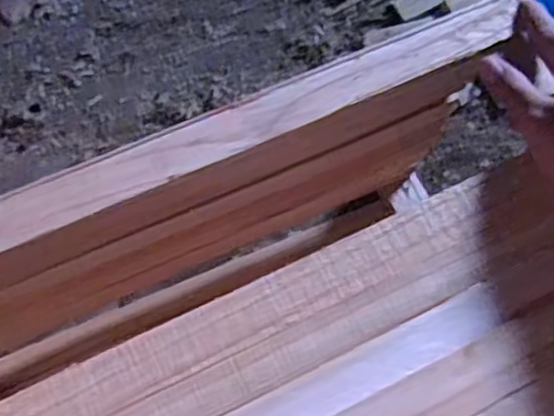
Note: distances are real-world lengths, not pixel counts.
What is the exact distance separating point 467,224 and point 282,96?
0.14 metres

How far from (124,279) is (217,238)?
0.349ft

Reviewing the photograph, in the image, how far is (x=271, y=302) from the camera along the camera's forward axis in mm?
423

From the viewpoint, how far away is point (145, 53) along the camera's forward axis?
86.2 centimetres

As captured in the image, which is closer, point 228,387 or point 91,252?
point 228,387

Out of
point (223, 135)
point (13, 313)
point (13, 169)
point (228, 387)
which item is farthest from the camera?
point (13, 169)

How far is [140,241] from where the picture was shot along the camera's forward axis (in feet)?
2.46

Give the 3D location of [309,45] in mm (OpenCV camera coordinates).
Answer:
(39, -196, 878)

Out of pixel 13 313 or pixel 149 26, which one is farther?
pixel 149 26

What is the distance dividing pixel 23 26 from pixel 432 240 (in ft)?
1.98

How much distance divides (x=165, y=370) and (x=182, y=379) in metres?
0.01

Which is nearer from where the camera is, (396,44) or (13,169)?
(396,44)

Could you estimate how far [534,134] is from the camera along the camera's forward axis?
0.45 m

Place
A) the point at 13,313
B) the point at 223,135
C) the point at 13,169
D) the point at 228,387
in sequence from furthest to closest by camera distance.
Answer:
the point at 13,169 → the point at 13,313 → the point at 223,135 → the point at 228,387

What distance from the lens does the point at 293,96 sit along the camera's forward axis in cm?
47.5

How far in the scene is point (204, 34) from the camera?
877mm

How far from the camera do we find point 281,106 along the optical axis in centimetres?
47.3

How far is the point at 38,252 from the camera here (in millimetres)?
714

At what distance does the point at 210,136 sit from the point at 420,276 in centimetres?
15.8

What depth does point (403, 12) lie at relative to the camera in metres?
0.89

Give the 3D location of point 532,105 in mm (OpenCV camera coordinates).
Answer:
(157, -63, 446)

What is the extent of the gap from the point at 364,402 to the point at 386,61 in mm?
226

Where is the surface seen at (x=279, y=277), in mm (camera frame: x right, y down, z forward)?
(1, 42, 433)
